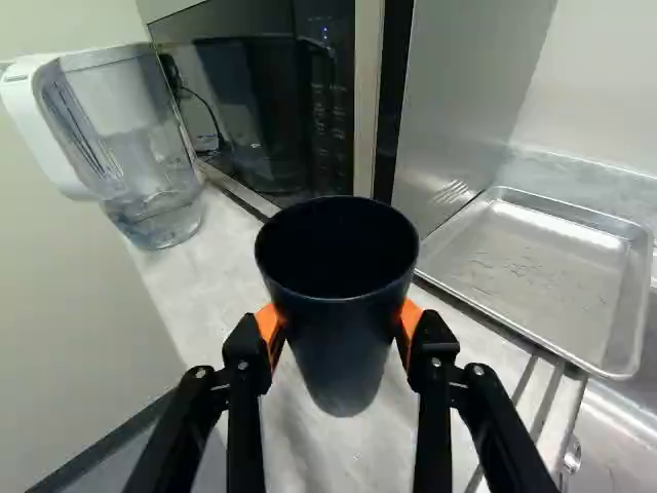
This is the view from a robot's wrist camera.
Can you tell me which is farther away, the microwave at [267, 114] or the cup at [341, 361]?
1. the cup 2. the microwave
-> 2.
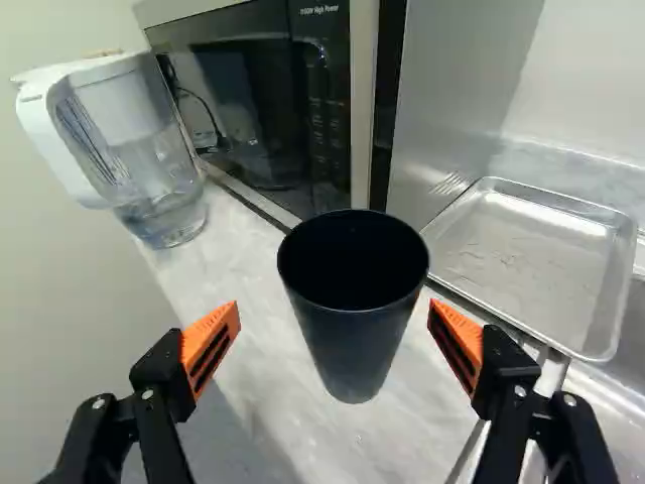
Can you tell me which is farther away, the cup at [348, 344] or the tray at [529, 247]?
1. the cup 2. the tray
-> 2.
